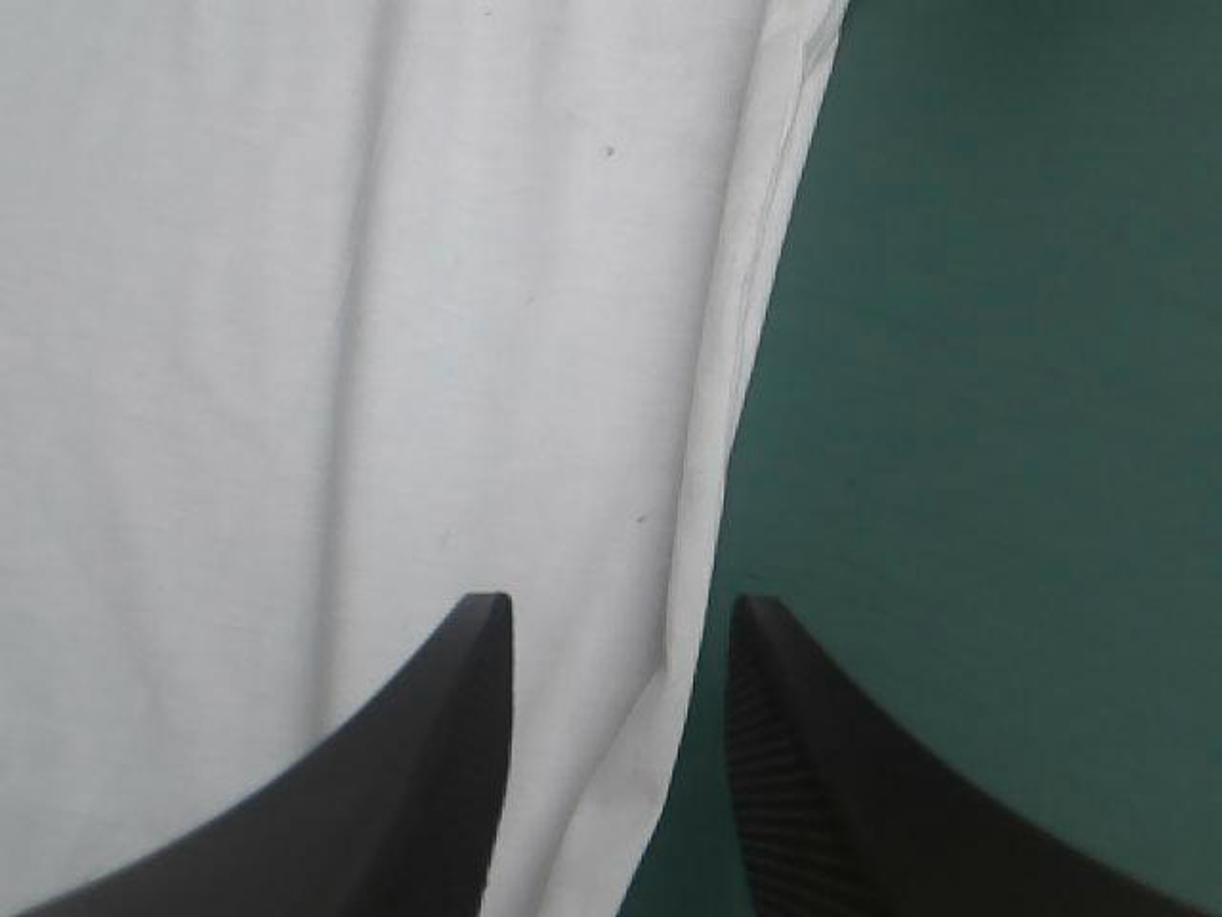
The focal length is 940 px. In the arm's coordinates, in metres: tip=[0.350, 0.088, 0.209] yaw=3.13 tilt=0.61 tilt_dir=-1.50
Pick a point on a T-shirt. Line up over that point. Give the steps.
T-shirt: pixel (344, 344)
Going straight down, the gripper lands at: (637, 658)
Error right in the image ≈ -0.087 m
Error up in the image ≈ 0.086 m
Image right, in the arm's axes = (cos(yaw), sin(yaw)) = (cos(3.13), sin(3.13)) = (-1.000, 0.012)
Image up, in the arm's axes = (-sin(yaw), cos(yaw)) = (-0.012, -1.000)
Move = error right × image right + error up × image up = -0.087 × (-1.000, 0.012) + 0.086 × (-0.012, -1.000) = (0.086, -0.087) m
Target = tip + move = (0.350, 0.088) + (0.086, -0.087) = (0.436, 0.001) m
Distance to move = √(0.086² + (-0.087)²) = 0.122 m
Lined up to begin with (within 0.02 m)? 0.122 ≥ 0.02, so no
